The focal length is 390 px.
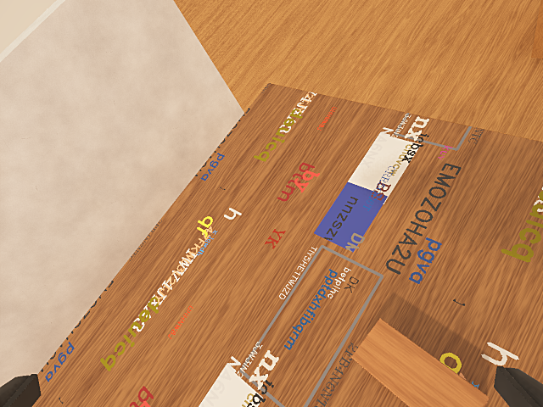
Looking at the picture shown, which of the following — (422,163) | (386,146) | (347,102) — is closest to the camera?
(422,163)

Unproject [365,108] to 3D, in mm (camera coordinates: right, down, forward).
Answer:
(97, -99, 398)

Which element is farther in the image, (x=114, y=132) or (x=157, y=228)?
(x=114, y=132)

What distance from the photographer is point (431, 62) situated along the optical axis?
5.333 feet

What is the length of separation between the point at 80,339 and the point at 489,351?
36.1 centimetres

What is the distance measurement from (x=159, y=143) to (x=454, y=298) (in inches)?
16.25

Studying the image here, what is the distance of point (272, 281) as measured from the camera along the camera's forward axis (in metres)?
0.335

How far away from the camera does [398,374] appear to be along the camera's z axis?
22.9 cm

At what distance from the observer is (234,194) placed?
406 millimetres

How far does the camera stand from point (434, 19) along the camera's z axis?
1.750m

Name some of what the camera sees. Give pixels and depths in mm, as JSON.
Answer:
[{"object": "block", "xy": [413, 371], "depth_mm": 227}]

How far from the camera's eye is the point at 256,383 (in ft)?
0.968

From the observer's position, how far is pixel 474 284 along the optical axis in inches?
10.70

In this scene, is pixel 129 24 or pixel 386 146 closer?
pixel 386 146

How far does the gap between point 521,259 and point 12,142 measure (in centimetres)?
47.4

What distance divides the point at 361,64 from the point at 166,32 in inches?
58.21

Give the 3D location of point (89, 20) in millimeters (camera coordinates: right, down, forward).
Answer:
(-196, -197, 415)

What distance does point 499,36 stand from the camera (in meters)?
1.558
